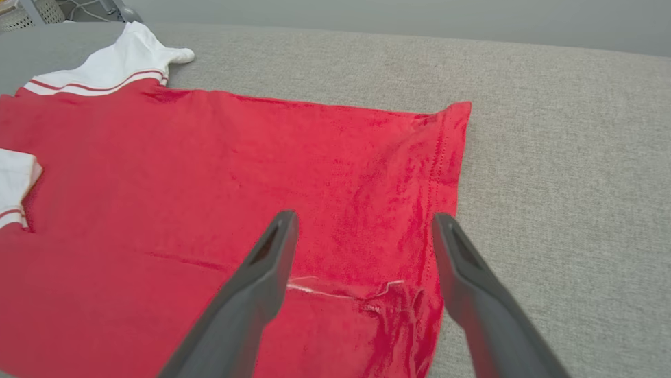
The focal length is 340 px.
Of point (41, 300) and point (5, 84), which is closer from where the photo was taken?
point (41, 300)

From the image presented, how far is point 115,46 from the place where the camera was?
0.375 meters

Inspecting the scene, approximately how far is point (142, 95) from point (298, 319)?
0.262 meters

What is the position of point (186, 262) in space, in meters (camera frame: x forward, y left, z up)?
(0.220, 0.095, -0.047)

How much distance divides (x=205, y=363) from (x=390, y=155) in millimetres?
193

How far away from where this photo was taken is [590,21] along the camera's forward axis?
1.427 ft

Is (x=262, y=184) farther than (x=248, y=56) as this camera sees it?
No

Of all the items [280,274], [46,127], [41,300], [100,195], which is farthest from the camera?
[46,127]

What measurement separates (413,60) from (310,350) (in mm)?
265

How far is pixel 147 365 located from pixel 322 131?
188 millimetres

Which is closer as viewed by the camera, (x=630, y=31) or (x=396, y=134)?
(x=396, y=134)

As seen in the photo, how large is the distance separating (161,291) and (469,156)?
0.724 ft

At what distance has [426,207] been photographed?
21.2 cm

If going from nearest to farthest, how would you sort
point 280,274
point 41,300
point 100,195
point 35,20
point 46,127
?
point 280,274, point 41,300, point 100,195, point 46,127, point 35,20

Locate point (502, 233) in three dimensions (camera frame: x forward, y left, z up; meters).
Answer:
(0.198, -0.100, -0.027)

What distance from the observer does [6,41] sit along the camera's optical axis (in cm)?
49.0

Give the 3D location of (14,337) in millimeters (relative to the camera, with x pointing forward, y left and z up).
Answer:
(216, 207, -96)

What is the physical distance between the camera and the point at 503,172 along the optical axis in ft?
0.729

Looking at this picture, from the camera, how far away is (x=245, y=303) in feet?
0.241

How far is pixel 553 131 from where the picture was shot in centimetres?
23.8

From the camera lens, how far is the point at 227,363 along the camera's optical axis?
63 mm

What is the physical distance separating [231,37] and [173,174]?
8.13 inches

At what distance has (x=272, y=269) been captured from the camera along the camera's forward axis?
3.26 inches
